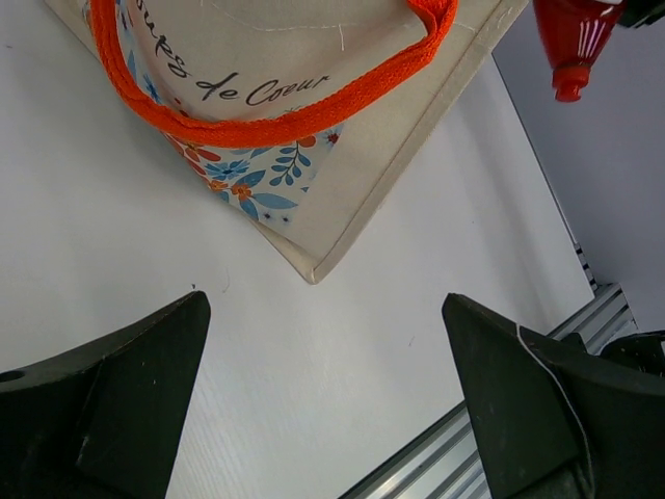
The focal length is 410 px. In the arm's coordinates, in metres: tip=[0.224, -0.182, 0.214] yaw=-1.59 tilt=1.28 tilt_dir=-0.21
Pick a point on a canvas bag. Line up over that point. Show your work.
Canvas bag: pixel (264, 122)
Going straight down, the gripper lands at: (190, 355)
Error right in the image ~ -0.012 m (measured parallel to the ground, though from here the point appears right of the landing spot)
Error up in the image ~ 0.112 m
Image right, in the arm's axes = (cos(yaw), sin(yaw)) = (cos(-1.59), sin(-1.59)) = (-0.019, -1.000)
Image up, in the arm's axes = (-sin(yaw), cos(yaw)) = (1.000, -0.019)
Move = error right * image right + error up * image up = -0.012 * (-0.019, -1.000) + 0.112 * (1.000, -0.019) = (0.112, 0.010) m
Target = tip + move = (0.224, -0.182) + (0.112, 0.010) = (0.336, -0.172) m
Length of the move = sqrt(0.112**2 + 0.010**2) = 0.112 m
Lined up to begin with (within 0.02 m)? 0.112 >= 0.02, so no
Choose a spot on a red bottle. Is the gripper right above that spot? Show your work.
Red bottle: pixel (574, 26)
Going straight down, the gripper lands at: (190, 355)
Error right in the image ~ 0.242 m
Error up in the image ~ 0.283 m
Image right, in the arm's axes = (cos(yaw), sin(yaw)) = (cos(-1.59), sin(-1.59)) = (-0.019, -1.000)
Image up, in the arm's axes = (-sin(yaw), cos(yaw)) = (1.000, -0.019)
Move = error right * image right + error up * image up = 0.242 * (-0.019, -1.000) + 0.283 * (1.000, -0.019) = (0.278, -0.247) m
Target = tip + move = (0.224, -0.182) + (0.278, -0.247) = (0.502, -0.429) m
Length of the move = sqrt(0.278**2 + (-0.247)**2) = 0.372 m
Lined up (within 0.02 m)? 0.372 >= 0.02, so no
